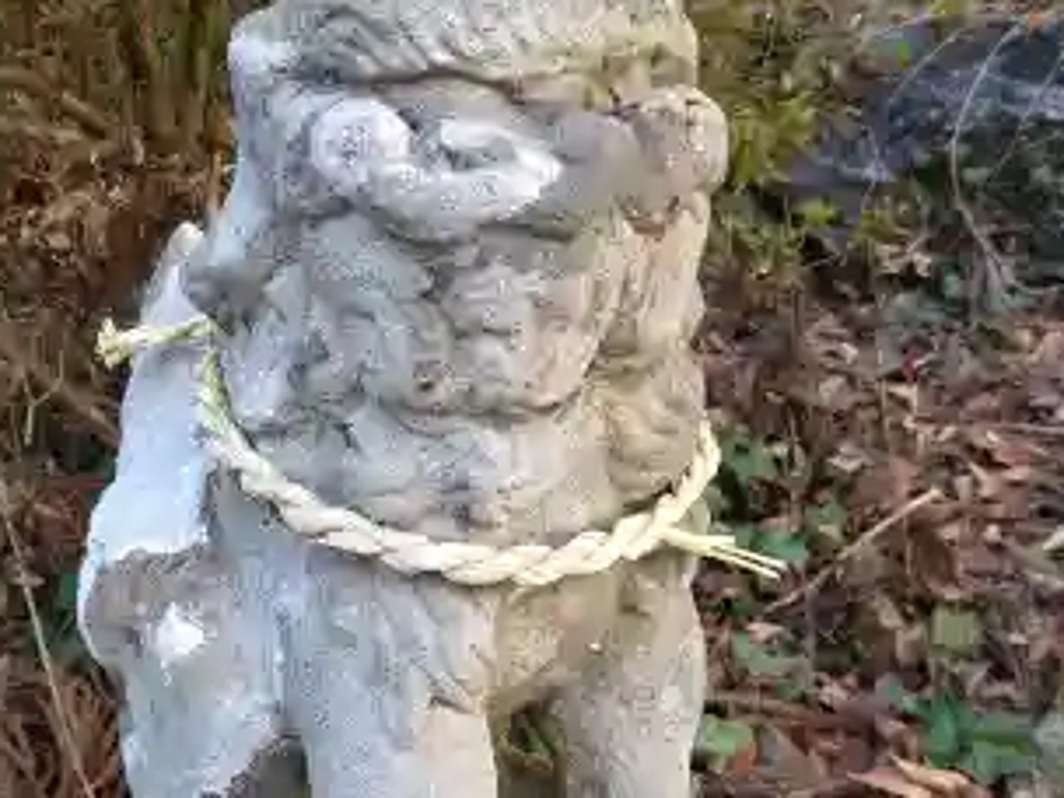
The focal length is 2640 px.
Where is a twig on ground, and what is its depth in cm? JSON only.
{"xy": [859, 547], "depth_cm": 182.7}
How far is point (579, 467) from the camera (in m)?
1.032
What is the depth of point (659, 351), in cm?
103.2
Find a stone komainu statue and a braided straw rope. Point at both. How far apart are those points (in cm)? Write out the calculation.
Stone komainu statue: pixel (432, 411), depth: about 99.3 cm
Braided straw rope: pixel (428, 547), depth: about 100.5 cm
Gap across the image: about 5.1 cm
Depth gap = 100.5 - 99.3 = 1.2 cm
Total distance = sqrt(gap across the image^2 + depth gap^2) = sqrt(5.1^2 + 1.2^2) = 5.2 cm
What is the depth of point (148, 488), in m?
1.211
